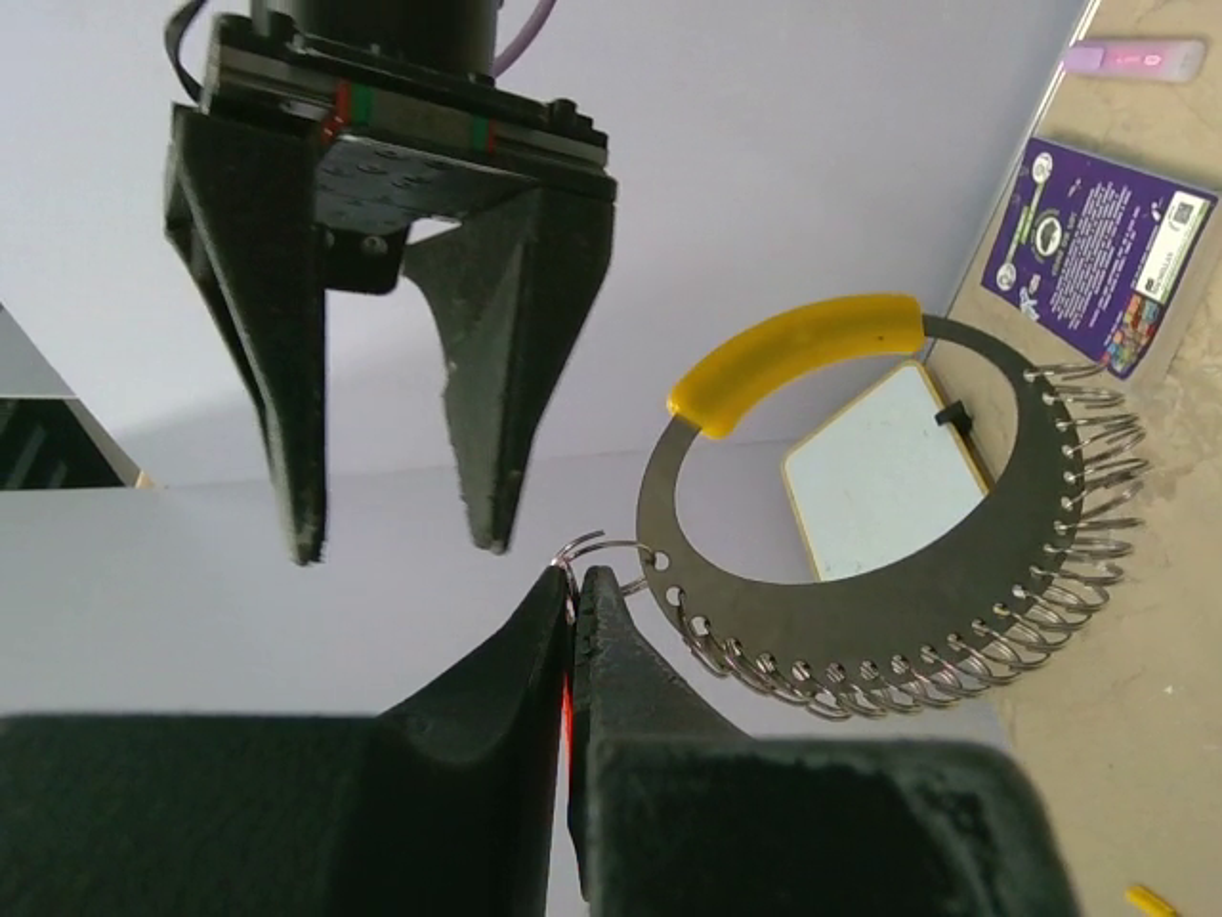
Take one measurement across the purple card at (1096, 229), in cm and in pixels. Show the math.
Actual size ≈ 12.6 cm
Opposite edges: (1050, 330), (1125, 167)
Size in the image = √((1125 - 1050)² + (330 - 167)²) = 179 px
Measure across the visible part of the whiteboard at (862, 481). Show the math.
Actual size ≈ 20.8 cm
Opposite edges: (796, 516), (957, 431)
Size in the image = √((957 - 796)² + (516 - 431)²) = 182 px
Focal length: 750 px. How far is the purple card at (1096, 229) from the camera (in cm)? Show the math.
Distance = focal length · actual size / size in the image = 750 · 12.6 / 179 = 52.8 cm
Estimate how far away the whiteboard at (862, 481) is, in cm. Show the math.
Distance = focal length · actual size / size in the image = 750 · 20.8 / 182 = 85.7 cm
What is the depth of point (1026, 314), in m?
0.63
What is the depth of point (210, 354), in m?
0.76
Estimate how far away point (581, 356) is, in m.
0.85
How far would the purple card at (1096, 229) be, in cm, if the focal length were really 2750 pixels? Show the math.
Distance = focal length · actual size / size in the image = 2750 · 12.6 / 179 = 193.6 cm
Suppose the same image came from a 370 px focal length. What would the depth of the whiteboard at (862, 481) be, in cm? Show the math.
Distance = focal length · actual size / size in the image = 370 · 20.8 / 182 = 42.3 cm
